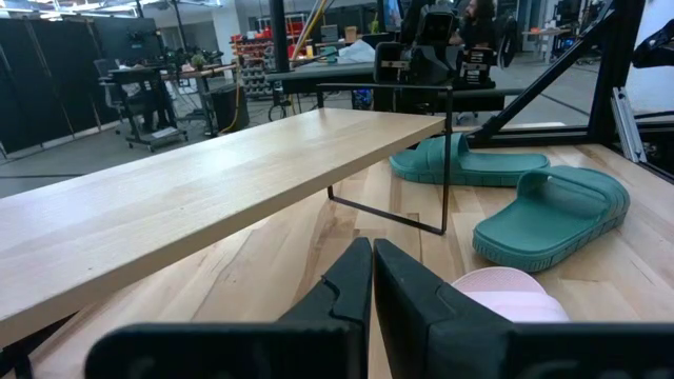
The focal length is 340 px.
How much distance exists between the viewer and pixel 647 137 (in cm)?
67.6

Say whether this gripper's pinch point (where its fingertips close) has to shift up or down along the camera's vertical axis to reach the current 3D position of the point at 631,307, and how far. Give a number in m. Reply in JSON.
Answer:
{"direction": "down", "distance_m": 0.085}

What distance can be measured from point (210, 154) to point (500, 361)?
0.330 meters

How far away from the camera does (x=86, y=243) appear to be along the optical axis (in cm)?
19.1

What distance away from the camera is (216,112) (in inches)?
149.28

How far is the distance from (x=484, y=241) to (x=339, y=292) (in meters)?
0.349

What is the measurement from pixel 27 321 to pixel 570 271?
0.432m

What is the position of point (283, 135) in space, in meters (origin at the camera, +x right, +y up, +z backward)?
(-0.061, 0.063, -0.373)

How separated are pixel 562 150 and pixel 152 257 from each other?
755mm

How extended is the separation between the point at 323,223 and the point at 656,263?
0.376 metres

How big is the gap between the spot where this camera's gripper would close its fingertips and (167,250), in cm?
12.6

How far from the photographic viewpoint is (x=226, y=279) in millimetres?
393

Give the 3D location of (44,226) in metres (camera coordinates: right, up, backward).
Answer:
(-0.187, -0.022, -0.214)

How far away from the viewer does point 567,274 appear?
35.1 centimetres

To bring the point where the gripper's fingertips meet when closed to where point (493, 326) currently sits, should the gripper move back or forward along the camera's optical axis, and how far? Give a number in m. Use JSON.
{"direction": "back", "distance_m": 0.071}

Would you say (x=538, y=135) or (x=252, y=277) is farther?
(x=538, y=135)

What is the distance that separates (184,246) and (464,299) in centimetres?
16.4

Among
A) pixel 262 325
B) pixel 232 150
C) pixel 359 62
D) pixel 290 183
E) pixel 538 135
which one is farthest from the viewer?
pixel 359 62

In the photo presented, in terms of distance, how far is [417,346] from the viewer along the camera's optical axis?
0.206 feet

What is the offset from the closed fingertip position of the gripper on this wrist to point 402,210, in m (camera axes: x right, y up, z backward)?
(0.082, -0.006, -0.394)

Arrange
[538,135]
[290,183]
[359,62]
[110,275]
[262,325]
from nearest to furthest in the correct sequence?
1. [262,325]
2. [110,275]
3. [290,183]
4. [538,135]
5. [359,62]

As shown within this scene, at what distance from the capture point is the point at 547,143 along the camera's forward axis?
71.3cm

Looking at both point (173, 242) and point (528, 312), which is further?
point (528, 312)

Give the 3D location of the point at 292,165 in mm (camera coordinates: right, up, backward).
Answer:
(-39, 22, -280)

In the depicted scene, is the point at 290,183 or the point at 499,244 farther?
the point at 499,244

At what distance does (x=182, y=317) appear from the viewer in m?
0.342

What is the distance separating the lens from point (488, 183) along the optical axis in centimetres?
53.9
